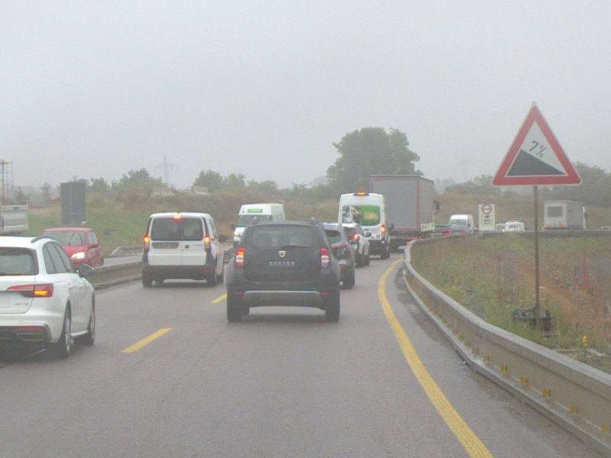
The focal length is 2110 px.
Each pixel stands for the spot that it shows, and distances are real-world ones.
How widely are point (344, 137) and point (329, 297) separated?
6.01 metres

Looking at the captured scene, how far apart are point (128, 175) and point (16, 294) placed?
1.75 m

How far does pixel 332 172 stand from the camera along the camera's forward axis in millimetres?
27077

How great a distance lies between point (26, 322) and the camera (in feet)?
74.3

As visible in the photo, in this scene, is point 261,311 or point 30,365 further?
point 261,311

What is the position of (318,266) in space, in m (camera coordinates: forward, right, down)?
(32.53, 0.20, 0.57)

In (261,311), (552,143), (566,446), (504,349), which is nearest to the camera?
(566,446)

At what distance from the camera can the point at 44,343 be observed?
74.5ft

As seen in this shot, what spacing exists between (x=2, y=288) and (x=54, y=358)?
936 millimetres

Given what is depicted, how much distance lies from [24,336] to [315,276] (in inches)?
411

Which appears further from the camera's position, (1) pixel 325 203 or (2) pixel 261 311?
(2) pixel 261 311

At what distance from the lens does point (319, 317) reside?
27.0 meters

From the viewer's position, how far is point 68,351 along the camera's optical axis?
2272cm

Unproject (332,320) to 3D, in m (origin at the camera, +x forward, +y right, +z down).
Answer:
(32.68, 0.41, 1.41)

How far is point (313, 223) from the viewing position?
2712cm

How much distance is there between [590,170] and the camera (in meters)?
27.0

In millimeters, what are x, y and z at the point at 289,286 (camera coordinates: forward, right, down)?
(32762, -248, 892)

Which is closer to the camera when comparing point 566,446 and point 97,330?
point 566,446

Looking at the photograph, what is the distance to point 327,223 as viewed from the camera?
89.1ft

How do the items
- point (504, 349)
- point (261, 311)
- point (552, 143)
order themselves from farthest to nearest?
point (261, 311)
point (552, 143)
point (504, 349)

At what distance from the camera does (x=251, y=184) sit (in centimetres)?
3270

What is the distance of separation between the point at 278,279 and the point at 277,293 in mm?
255

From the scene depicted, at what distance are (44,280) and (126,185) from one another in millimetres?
1349
